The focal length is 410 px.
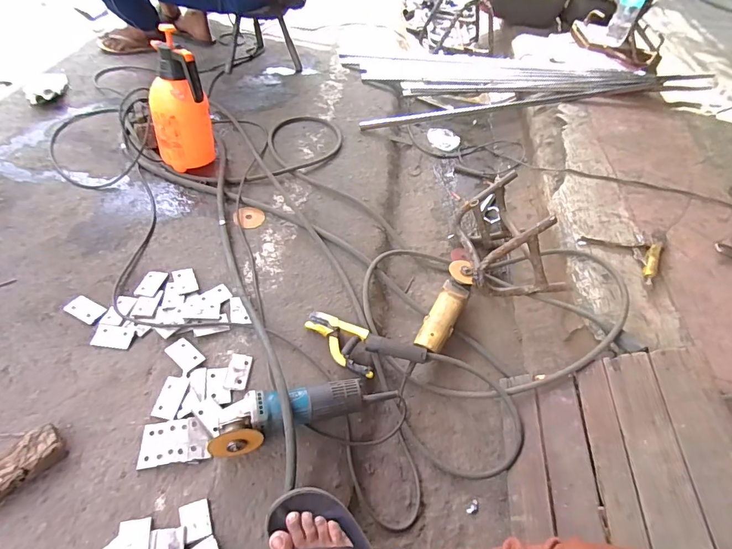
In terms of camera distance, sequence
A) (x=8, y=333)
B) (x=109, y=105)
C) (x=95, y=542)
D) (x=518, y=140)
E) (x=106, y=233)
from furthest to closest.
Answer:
(x=518, y=140) → (x=109, y=105) → (x=106, y=233) → (x=8, y=333) → (x=95, y=542)

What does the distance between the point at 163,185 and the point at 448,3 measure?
2.01 metres

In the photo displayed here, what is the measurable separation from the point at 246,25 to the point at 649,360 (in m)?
1.77

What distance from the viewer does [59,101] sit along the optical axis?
4.115 ft

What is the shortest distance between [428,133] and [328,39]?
0.64 m

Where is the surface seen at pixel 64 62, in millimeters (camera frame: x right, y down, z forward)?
(-1034, -727, 1410)

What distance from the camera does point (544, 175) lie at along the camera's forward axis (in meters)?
1.23

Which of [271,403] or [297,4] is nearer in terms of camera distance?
[271,403]

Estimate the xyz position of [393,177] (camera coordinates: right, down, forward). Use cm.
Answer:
(8.7, -30.1, 127.5)

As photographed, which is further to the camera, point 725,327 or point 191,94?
point 191,94

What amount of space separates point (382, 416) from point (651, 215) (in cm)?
87.4

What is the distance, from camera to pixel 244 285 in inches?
34.91

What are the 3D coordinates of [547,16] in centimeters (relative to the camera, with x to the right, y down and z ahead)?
(81.5, -116.1, 185.2)

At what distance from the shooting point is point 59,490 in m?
0.62

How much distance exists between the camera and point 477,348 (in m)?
0.93

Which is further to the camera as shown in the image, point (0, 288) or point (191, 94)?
point (191, 94)

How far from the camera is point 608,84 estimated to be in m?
1.53

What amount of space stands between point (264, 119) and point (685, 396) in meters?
1.26

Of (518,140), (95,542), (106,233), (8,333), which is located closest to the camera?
(95,542)

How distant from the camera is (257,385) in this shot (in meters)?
0.77

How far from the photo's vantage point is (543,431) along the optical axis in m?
0.75

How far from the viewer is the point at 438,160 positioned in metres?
1.39

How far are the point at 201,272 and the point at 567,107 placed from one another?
4.276 feet
